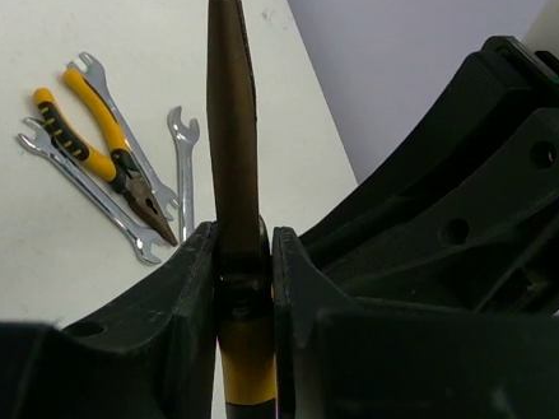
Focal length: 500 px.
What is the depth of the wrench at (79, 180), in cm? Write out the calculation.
Actual size ≈ 12.3 cm
Endpoints: (33, 135), (150, 248)
Size in pixels = sqrt((150 - 33)^2 + (248 - 135)^2) = 163 px
Distance from the camera = focal length * actual size / size in pixels = 500 * 12.3 / 163 = 37.7 cm
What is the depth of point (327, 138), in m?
0.76
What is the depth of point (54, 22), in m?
0.40
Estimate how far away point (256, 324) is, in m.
0.13
